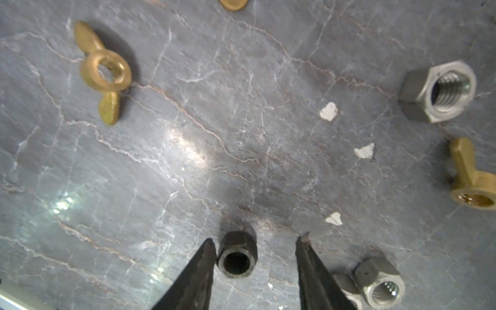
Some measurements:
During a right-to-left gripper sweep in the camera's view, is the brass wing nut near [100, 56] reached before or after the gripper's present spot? After
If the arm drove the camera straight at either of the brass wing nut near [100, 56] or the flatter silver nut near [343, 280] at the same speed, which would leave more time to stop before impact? The flatter silver nut
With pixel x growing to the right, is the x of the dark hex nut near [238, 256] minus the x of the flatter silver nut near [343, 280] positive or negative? Negative
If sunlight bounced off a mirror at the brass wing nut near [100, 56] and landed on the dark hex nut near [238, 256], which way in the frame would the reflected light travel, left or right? Right
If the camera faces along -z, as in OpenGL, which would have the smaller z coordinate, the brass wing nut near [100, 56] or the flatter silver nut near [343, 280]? The flatter silver nut
